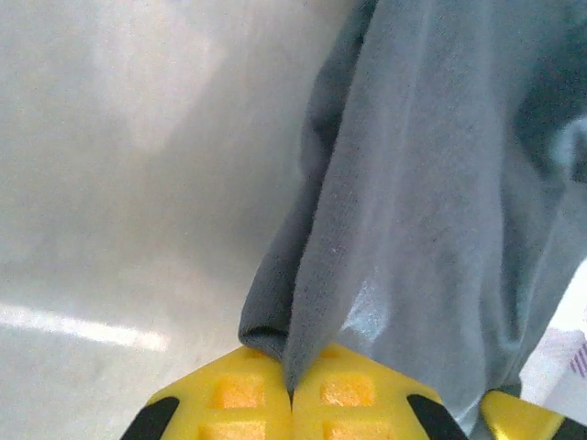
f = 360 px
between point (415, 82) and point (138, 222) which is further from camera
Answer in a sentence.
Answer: Comparing how far point (415, 82) and point (138, 222) are from the camera, the farther is point (415, 82).
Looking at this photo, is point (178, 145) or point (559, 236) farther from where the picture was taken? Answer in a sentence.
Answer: Comparing how far point (178, 145) and point (559, 236) are from the camera, the farther is point (559, 236).
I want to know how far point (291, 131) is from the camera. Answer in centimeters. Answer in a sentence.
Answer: The camera sees point (291, 131) at a depth of 11.7cm.
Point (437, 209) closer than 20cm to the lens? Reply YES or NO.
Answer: YES
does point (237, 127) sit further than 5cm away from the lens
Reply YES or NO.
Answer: YES
